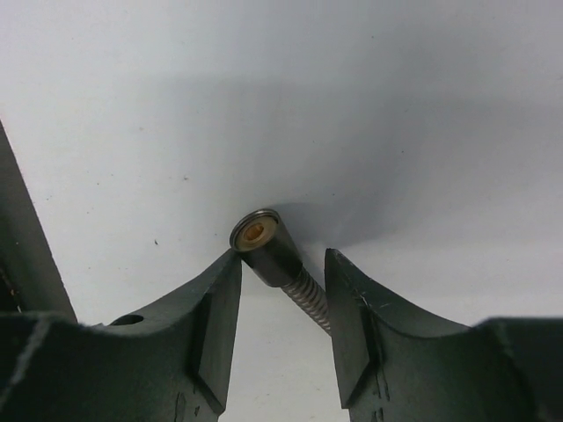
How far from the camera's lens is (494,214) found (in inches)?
6.01

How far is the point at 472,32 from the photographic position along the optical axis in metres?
0.11

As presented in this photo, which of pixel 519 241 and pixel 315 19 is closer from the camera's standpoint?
pixel 315 19

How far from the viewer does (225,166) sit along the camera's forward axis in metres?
0.13

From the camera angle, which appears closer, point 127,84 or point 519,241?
point 127,84

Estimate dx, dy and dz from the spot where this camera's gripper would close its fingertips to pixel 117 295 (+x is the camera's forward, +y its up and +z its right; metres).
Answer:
(0.013, -0.022, -0.079)

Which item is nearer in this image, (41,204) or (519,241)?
(41,204)

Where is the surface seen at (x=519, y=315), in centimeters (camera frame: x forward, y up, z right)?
(20.2, -6.0, 13.9)

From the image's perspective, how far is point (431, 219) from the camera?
151 millimetres

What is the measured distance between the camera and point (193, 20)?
0.10 meters

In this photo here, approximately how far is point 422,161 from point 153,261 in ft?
0.40

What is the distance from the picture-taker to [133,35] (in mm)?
99

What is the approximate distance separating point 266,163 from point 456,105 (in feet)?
0.23

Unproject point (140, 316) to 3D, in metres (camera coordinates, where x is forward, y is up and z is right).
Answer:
(0.075, -0.022, -0.032)

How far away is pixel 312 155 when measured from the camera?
12.7cm

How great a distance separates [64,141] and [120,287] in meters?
0.07

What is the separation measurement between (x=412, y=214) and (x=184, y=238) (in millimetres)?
98

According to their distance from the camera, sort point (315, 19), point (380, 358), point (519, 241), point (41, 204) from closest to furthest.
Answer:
point (380, 358)
point (315, 19)
point (41, 204)
point (519, 241)

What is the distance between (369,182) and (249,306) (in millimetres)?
88

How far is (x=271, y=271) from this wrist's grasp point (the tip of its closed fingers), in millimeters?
15

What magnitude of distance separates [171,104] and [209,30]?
0.086ft

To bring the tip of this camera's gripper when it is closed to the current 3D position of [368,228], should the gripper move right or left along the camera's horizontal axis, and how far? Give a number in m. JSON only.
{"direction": "right", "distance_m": 0.037}

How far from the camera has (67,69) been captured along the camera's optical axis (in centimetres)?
10.3

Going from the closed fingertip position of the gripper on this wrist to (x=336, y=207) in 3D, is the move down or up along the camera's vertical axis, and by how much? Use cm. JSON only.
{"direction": "up", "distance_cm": 1.9}

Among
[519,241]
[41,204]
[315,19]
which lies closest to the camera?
[315,19]

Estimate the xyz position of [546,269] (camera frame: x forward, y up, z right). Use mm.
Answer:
(180, -30, 138)

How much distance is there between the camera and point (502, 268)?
0.18 meters
